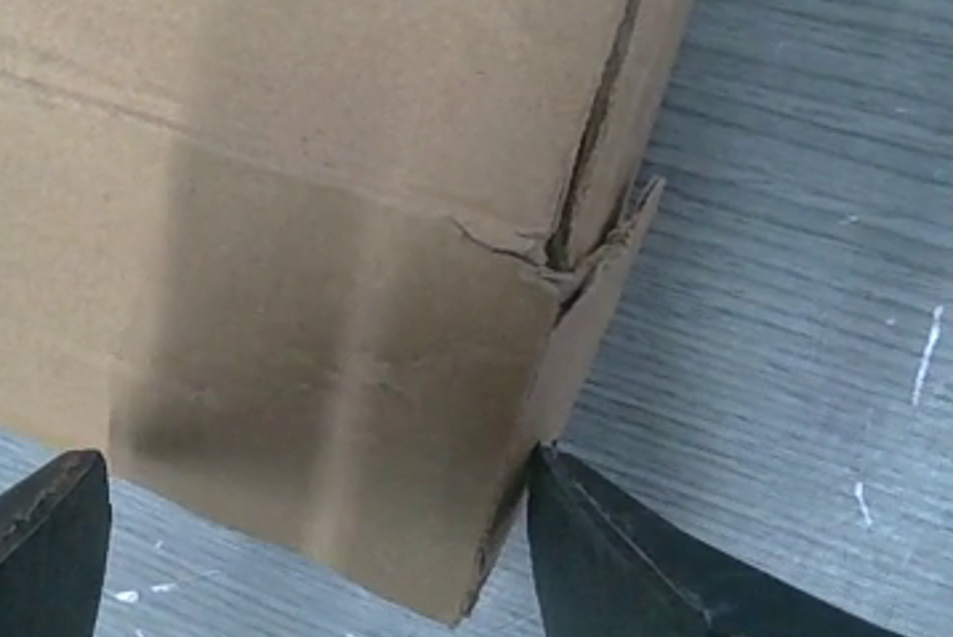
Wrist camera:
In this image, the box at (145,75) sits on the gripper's left.
